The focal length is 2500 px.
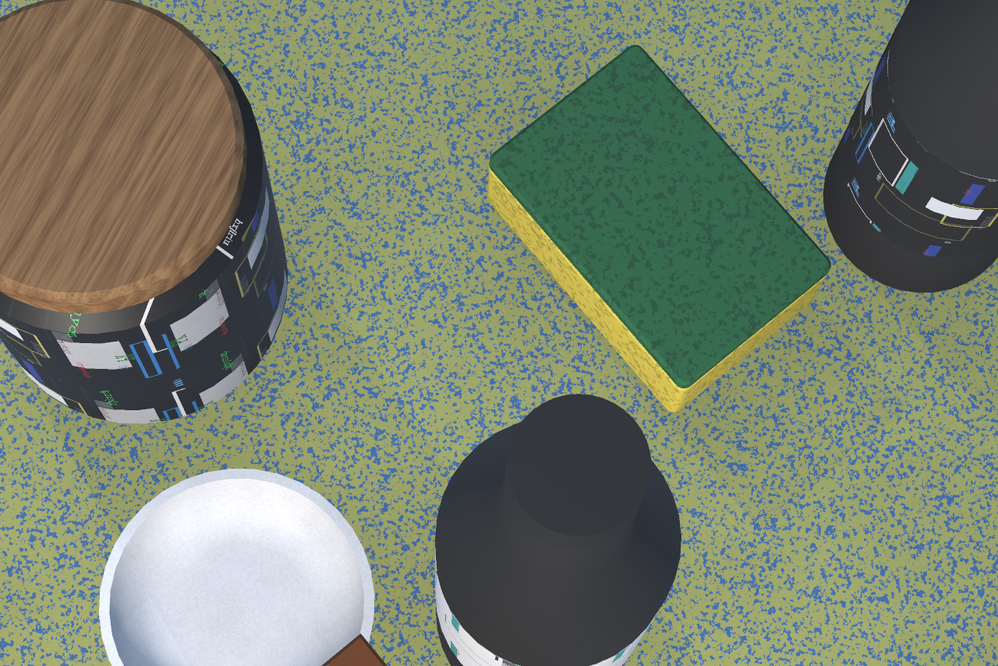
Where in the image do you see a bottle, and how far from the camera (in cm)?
[555,541], 52.6 cm

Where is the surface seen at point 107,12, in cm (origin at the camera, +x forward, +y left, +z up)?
(63.9, 10.0, 8.2)

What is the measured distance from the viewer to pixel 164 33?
2.094 ft

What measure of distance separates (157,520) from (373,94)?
0.494ft

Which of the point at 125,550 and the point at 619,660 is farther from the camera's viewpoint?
the point at 125,550

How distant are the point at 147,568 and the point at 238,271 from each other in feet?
0.391

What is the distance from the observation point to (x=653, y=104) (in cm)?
74.0

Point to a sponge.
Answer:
(655, 227)

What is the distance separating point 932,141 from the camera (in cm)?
65.1

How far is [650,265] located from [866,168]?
0.225ft

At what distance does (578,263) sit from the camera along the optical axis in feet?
2.390

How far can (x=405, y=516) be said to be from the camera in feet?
2.457

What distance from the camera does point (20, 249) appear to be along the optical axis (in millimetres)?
624

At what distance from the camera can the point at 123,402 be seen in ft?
2.361

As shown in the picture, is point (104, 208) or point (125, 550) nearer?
point (104, 208)

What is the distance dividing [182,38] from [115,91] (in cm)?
2.2

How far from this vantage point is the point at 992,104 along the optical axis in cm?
62.3

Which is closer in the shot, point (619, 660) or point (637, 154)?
point (619, 660)

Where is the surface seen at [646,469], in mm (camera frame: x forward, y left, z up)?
(519, -31, -28)
